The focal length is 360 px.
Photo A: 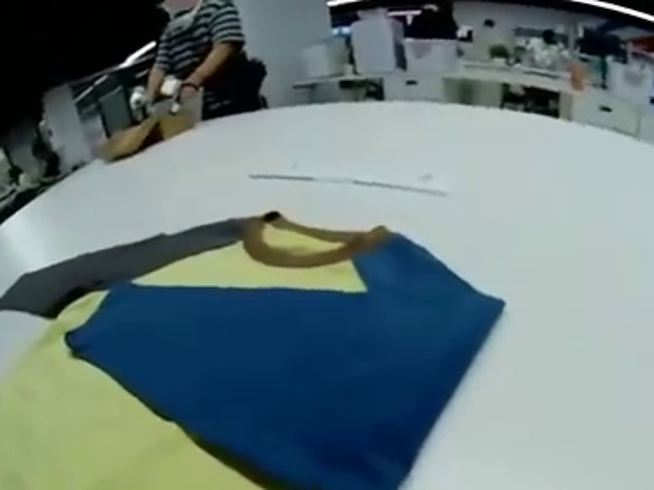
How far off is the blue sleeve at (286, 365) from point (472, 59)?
548.0 cm

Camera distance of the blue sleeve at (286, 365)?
18.6 cm

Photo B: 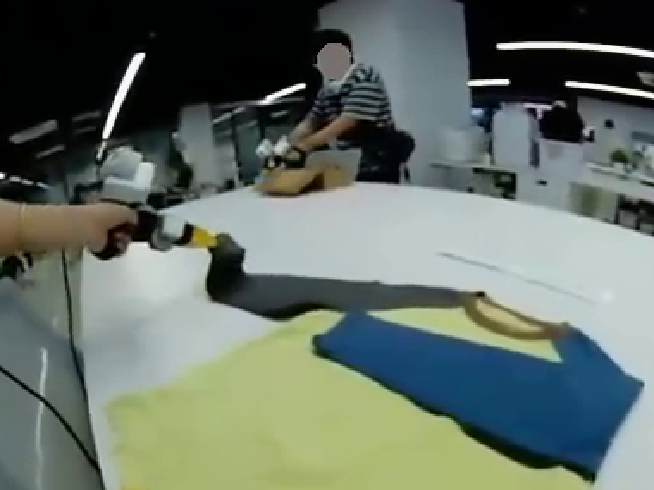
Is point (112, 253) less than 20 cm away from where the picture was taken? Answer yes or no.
no

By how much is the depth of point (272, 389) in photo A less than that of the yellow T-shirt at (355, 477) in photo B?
2.9 cm

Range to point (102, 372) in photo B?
36.2 cm

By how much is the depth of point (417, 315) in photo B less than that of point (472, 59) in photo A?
405.1 cm

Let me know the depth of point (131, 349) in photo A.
22.4 cm

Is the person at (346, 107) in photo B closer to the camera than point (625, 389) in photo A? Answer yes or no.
no

